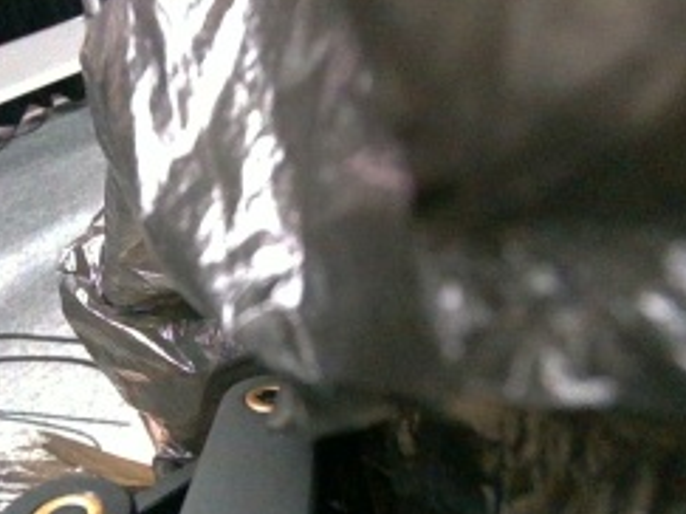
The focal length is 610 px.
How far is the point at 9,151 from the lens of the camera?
2.055 m

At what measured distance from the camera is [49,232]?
171.6cm

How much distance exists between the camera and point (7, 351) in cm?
138.7

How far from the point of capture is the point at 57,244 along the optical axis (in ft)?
5.511

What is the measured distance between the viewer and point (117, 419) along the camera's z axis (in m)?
1.254

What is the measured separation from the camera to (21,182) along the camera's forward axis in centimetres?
191.5

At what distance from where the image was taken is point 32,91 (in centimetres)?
215.8

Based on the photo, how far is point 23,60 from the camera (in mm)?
1935

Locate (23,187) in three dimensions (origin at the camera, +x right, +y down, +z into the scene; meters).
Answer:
(-1.007, -0.219, 1.888)

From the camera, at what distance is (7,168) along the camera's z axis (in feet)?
6.478
